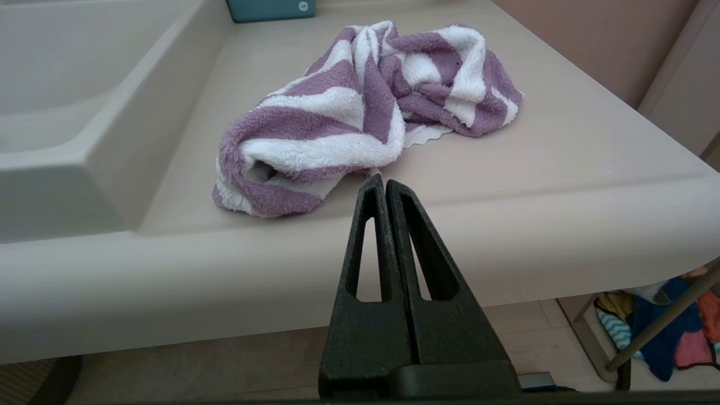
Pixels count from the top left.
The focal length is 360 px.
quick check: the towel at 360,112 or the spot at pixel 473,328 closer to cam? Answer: The spot at pixel 473,328
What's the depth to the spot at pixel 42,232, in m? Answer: 0.217 m
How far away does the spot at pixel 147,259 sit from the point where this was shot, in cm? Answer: 21.2 cm
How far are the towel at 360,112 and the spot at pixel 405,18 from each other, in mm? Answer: 282 mm
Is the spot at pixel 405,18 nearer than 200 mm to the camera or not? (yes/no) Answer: No
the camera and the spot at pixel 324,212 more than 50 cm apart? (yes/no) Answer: No
